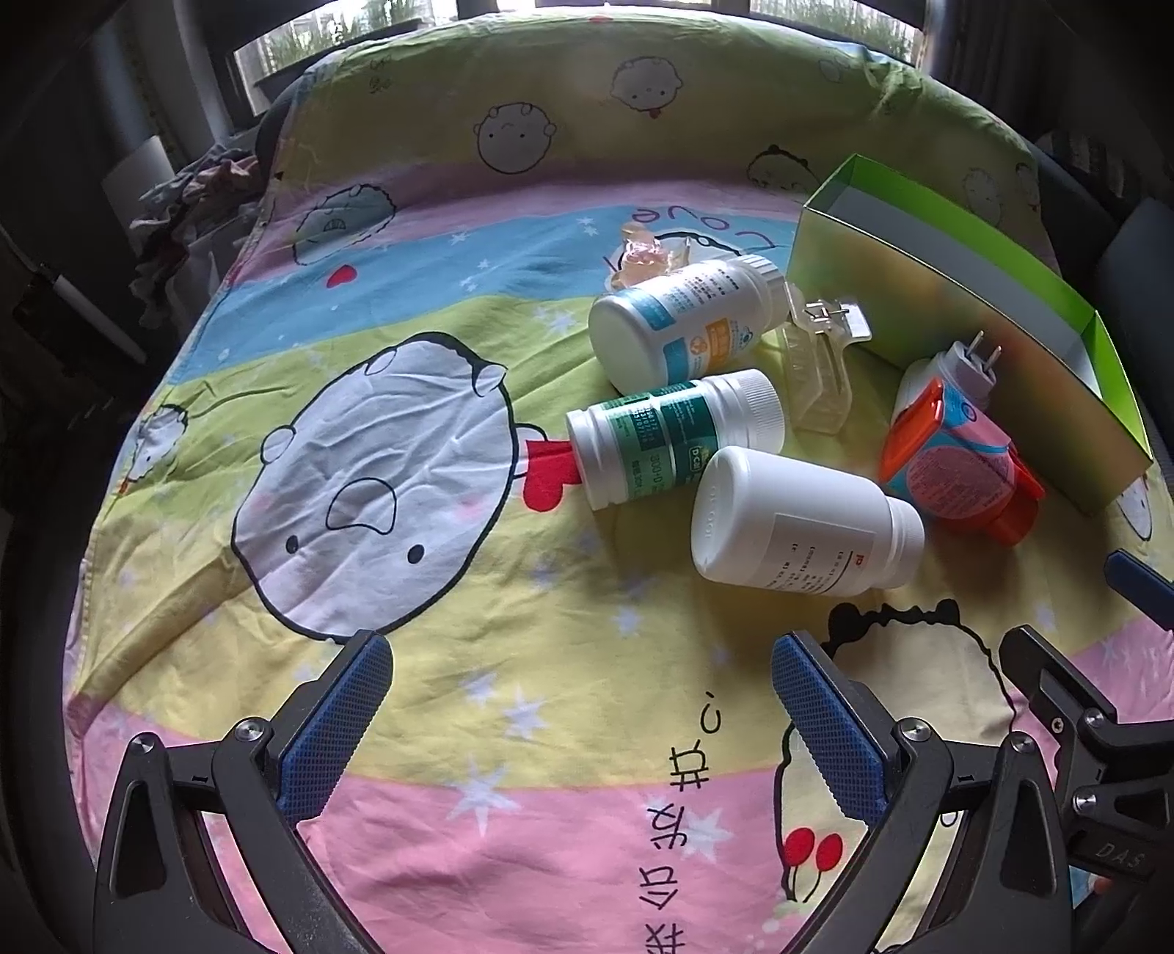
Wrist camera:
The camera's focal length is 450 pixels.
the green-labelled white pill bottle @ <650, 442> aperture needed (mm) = 36
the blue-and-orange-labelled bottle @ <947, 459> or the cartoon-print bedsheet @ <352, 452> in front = blue-and-orange-labelled bottle
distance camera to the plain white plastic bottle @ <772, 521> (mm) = 123
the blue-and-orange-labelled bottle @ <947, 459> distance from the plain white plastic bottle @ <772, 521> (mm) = 99
